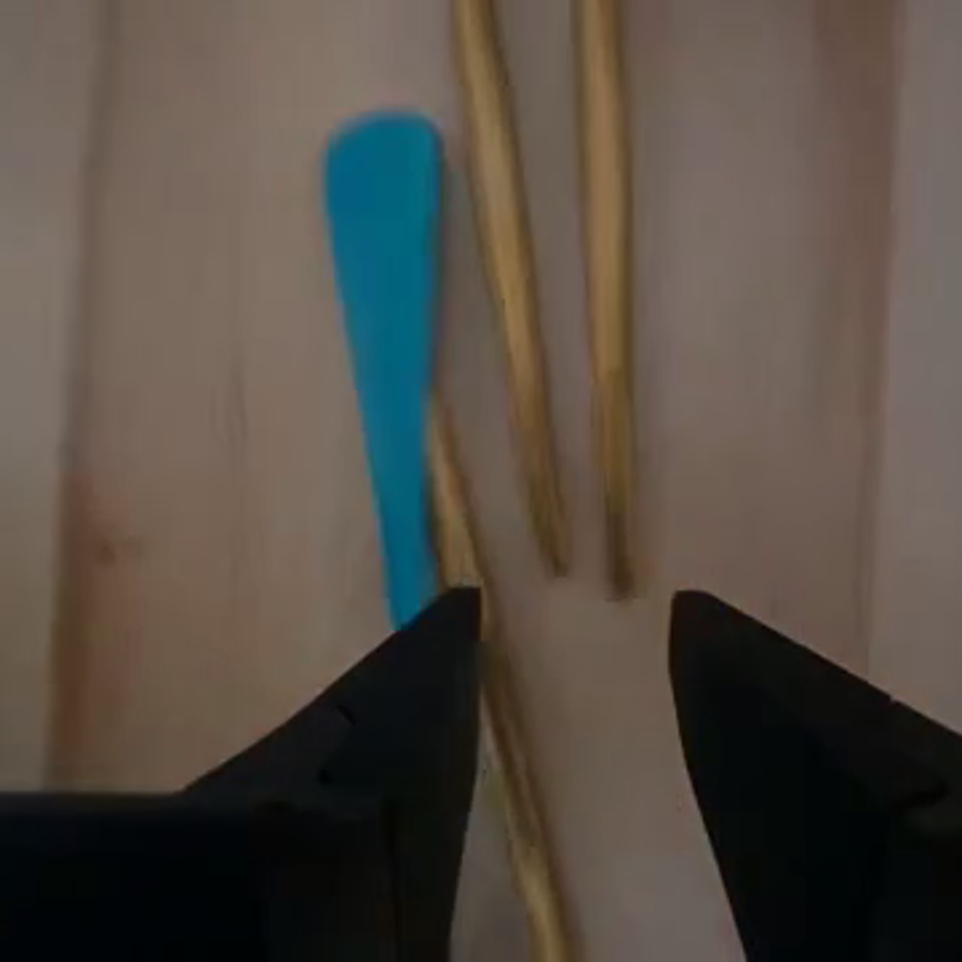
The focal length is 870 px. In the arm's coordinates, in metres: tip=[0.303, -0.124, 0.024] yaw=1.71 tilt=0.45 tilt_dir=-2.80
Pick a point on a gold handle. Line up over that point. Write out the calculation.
Gold handle: pixel (517, 786)
Spot straight below the gripper: (593, 624)
Error right in the picture ≈ -0.012 m
Error up in the picture ≈ -0.026 m
Picture right, in the arm's axes = (cos(yaw), sin(yaw)) = (cos(1.71), sin(1.71)) = (-0.139, 0.990)
Picture up, in the arm's axes = (-sin(yaw), cos(yaw)) = (-0.990, -0.139)
Move = error right × picture right + error up × picture up = -0.012 × (-0.139, 0.990) + (-0.026) × (-0.990, -0.139) = (0.027, -0.008) m
New position = tip + move = (0.303, -0.124) + (0.027, -0.008) = (0.330, -0.132) m
Length of the move = √(0.027² + (-0.008)²) = 0.028 m
Lined up before the move (within 0.02 m)? 0.028 ≥ 0.02, so no
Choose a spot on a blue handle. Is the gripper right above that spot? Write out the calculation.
Blue handle: pixel (386, 351)
Spot straight below the gripper: (593, 624)
Error right in the picture ≈ -0.032 m
Error up in the picture ≈ 0.045 m
Picture right, in the arm's axes = (cos(yaw), sin(yaw)) = (cos(1.71), sin(1.71)) = (-0.139, 0.990)
Picture up, in the arm's axes = (-sin(yaw), cos(yaw)) = (-0.990, -0.139)
Move = error right × picture right + error up × picture up = -0.032 × (-0.139, 0.990) + 0.045 × (-0.990, -0.139) = (-0.040, -0.038) m
New position = tip + move = (0.303, -0.124) + (-0.040, -0.038) = (0.263, -0.162) m
Length of the move = √((-0.040)² + (-0.038)²) = 0.055 m
Lined up (within 0.02 m)? 0.055 ≥ 0.02, so no
